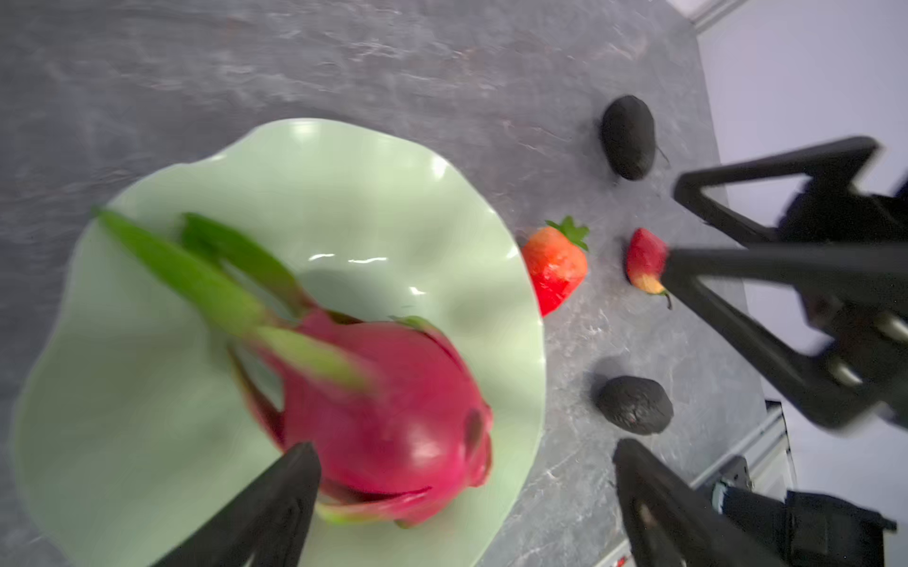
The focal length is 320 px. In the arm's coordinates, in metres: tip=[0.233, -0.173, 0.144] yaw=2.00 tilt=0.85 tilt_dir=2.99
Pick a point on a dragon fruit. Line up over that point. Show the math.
Dragon fruit: at (383, 398)
Where the gripper would land: (402, 435)
Offset right in the image ≈ -0.008 m
Offset up in the image ≈ 0.012 m
Image right, in the arm's axes = (cos(yaw), sin(yaw)) = (cos(2.00), sin(2.00)) = (-0.416, 0.909)
Image up, in the arm's axes = (-sin(yaw), cos(yaw)) = (-0.909, -0.416)
Move = offset right × image right + offset up × image up = -0.008 × (-0.416, 0.909) + 0.012 × (-0.909, -0.416) = (-0.008, -0.012) m
Target = tip + move = (0.233, -0.173) + (-0.008, -0.012) = (0.225, -0.185) m
Length of the move = √((-0.008)² + (-0.012)²) = 0.014 m
Lined up before moving (within 0.02 m)? 0.014 < 0.02, so yes
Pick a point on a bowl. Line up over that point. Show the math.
Bowl: at (332, 176)
Where the gripper would land: (402, 435)
Offset right in the image ≈ -0.027 m
Offset up in the image ≈ 0.115 m
Image right, in the arm's axes = (cos(yaw), sin(yaw)) = (cos(2.00), sin(2.00)) = (-0.416, 0.909)
Image up, in the arm's axes = (-sin(yaw), cos(yaw)) = (-0.909, -0.416)
Move = offset right × image right + offset up × image up = -0.027 × (-0.416, 0.909) + 0.115 × (-0.909, -0.416) = (-0.093, -0.072) m
Target = tip + move = (0.233, -0.173) + (-0.093, -0.072) = (0.140, -0.245) m
Length of the move = √((-0.093)² + (-0.072)²) = 0.118 m
Lined up before moving (within 0.02 m)? 0.118 ≥ 0.02, so no
